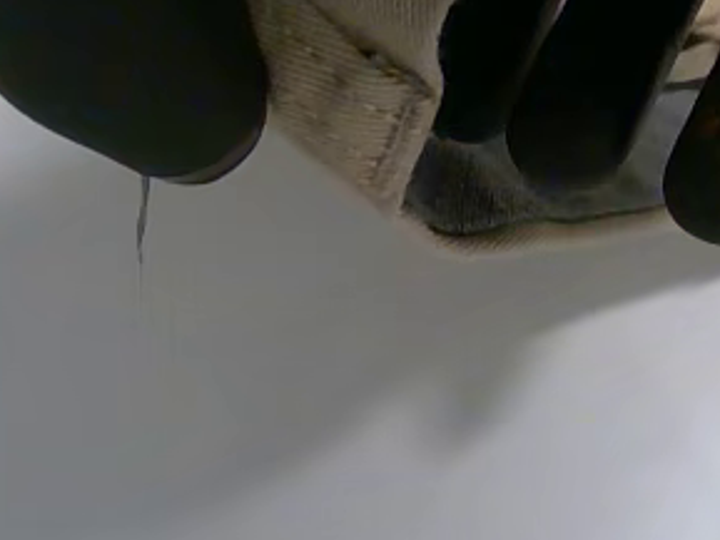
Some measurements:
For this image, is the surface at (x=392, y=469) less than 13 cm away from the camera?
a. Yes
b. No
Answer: b. No
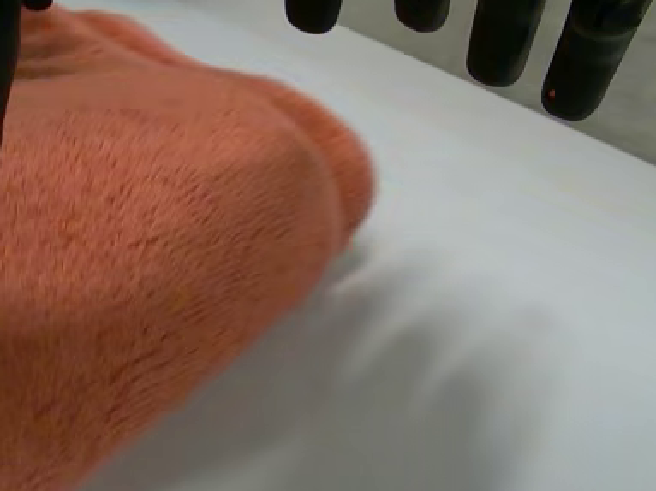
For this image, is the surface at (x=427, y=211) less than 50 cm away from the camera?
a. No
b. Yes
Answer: b. Yes
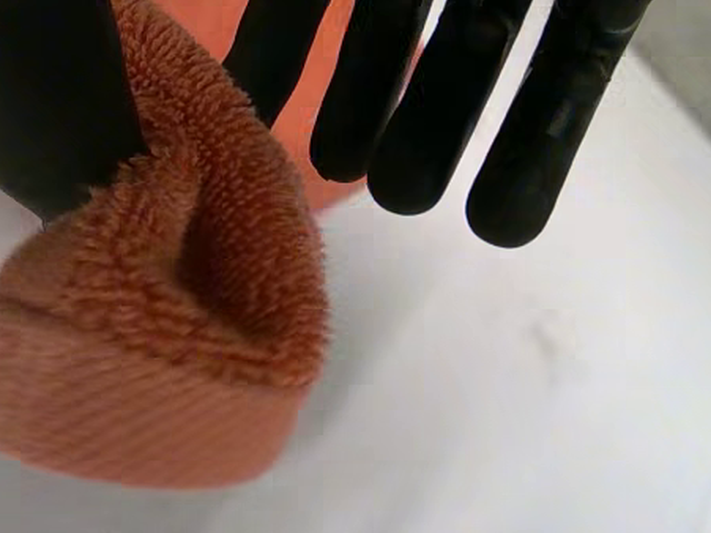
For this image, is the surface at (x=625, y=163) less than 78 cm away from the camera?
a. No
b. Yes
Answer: b. Yes
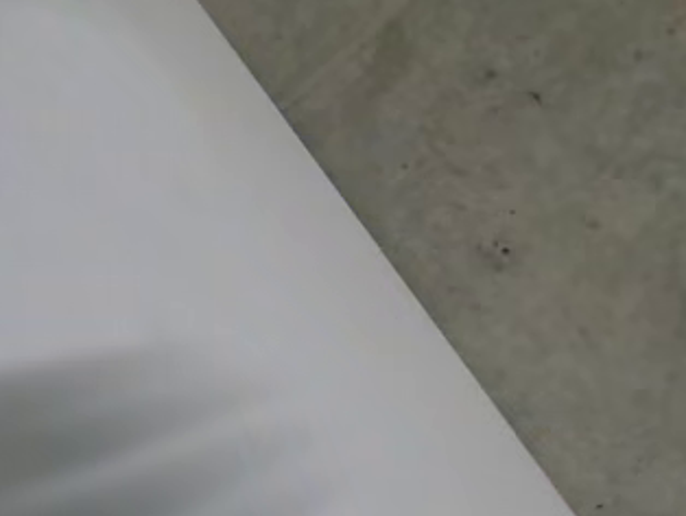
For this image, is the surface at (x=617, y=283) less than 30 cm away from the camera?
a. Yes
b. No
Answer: b. No
